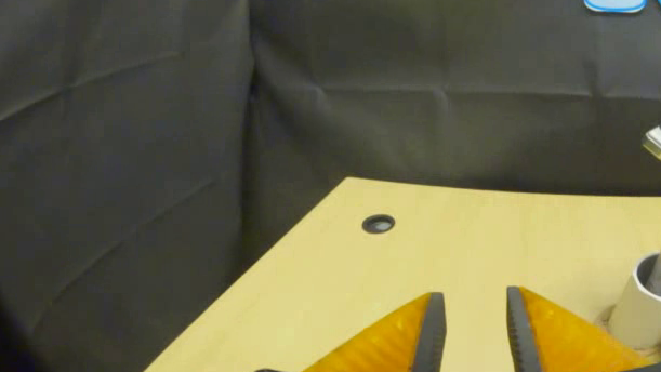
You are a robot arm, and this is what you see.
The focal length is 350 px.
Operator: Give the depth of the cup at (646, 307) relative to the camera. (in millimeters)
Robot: 230 millimeters.
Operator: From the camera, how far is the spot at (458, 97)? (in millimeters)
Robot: 715 millimeters.
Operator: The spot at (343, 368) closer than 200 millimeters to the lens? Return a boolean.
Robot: True
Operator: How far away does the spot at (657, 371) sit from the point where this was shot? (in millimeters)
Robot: 48 millimeters.
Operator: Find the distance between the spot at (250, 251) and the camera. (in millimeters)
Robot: 1306 millimeters.
